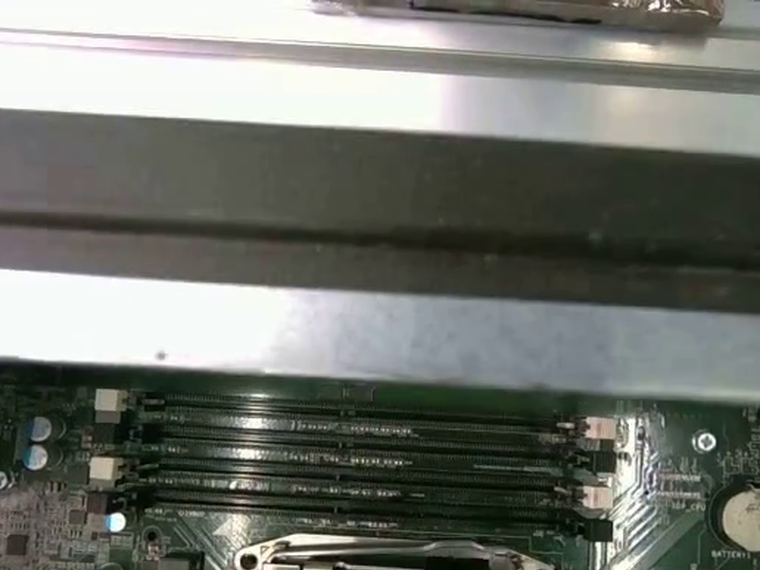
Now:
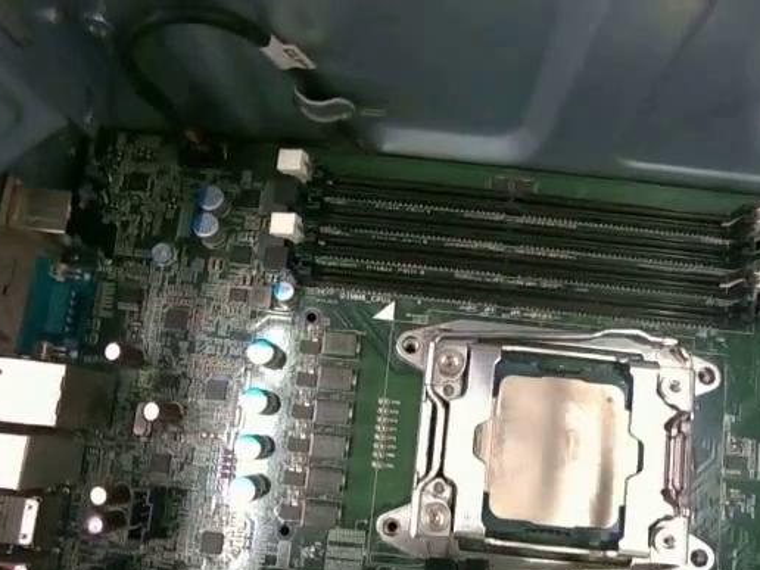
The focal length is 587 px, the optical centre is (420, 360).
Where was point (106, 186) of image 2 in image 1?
out of view
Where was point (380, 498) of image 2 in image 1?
out of view
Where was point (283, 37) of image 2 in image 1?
hidden
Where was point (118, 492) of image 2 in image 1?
out of view
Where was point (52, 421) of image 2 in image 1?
out of view
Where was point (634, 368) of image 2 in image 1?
out of view
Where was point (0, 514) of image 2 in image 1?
out of view
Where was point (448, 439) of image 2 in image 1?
out of view
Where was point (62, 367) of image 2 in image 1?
out of view
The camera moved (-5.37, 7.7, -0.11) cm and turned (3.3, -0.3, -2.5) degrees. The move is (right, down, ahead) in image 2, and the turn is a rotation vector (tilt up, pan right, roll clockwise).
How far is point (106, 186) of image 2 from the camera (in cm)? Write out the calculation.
Same point in image 1: out of view, so can't triangulate
Estimated depth ≈ 18.9 cm
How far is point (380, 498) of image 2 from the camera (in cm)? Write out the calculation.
Same point in image 1: out of view, so can't triangulate
Estimated depth ≈ 17.8 cm
